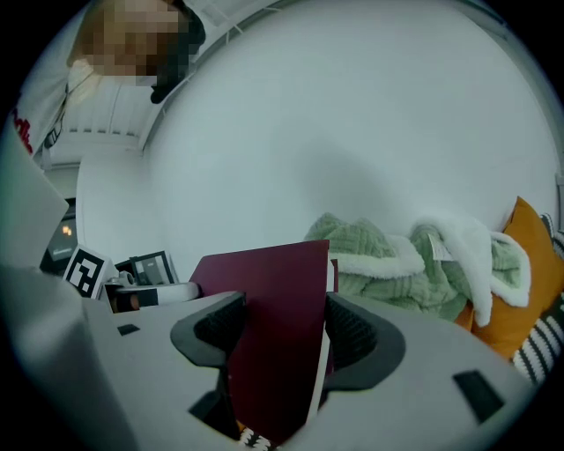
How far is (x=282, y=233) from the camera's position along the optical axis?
1.765 feet

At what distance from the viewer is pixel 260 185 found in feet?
1.77

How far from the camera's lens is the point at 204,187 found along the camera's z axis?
0.69 m

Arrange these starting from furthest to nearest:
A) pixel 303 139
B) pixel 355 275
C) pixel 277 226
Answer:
1. pixel 277 226
2. pixel 303 139
3. pixel 355 275

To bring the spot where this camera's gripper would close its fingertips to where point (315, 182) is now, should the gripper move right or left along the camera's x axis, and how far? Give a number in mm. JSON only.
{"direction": "right", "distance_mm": 112}

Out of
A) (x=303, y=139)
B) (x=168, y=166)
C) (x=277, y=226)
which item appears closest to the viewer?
(x=303, y=139)

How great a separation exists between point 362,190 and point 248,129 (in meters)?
0.55

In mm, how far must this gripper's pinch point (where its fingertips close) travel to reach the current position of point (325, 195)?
396

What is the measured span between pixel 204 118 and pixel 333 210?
96.5cm

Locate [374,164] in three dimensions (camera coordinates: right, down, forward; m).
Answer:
(0.282, -0.201, 0.349)

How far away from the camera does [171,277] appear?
119.4 centimetres

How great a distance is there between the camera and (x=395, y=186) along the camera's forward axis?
0.33 meters

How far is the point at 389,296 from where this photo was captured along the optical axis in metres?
0.19

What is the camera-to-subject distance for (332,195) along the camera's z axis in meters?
0.43

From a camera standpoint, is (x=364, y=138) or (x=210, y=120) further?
(x=210, y=120)

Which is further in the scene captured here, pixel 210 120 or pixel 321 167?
pixel 210 120

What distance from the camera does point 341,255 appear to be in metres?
0.25

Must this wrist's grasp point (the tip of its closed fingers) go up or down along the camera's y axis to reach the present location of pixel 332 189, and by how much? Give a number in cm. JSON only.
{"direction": "up", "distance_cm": 18.1}

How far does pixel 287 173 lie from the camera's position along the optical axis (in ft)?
1.57

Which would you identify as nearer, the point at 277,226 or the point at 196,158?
the point at 277,226

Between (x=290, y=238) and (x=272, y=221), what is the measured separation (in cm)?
10.2

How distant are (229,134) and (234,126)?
4.9 centimetres

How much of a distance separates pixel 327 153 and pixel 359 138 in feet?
0.39

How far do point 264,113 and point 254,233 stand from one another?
0.55 m

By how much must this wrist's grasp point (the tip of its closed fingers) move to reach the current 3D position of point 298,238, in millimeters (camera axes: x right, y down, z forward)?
(55, -11, 407)

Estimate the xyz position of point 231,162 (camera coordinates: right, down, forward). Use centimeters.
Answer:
(-26.9, -32.1, 58.3)

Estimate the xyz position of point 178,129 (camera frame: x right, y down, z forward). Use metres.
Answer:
(-0.890, -0.811, 0.758)
